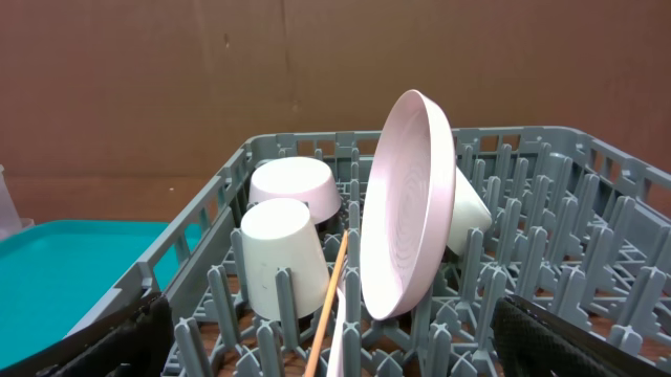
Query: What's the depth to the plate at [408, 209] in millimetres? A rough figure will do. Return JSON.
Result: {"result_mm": 293}
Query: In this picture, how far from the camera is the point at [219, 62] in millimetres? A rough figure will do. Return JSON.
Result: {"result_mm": 571}
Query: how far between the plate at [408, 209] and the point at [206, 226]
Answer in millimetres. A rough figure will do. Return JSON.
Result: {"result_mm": 216}
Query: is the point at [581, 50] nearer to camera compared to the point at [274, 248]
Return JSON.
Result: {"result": false}
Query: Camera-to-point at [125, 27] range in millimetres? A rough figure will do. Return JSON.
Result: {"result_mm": 566}
